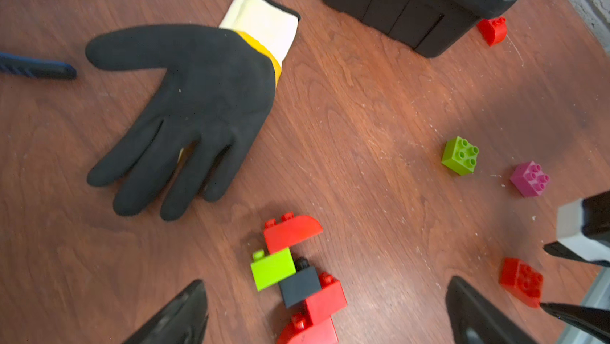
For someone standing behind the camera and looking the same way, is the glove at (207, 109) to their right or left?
left

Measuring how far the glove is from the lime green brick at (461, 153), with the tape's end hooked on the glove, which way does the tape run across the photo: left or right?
right

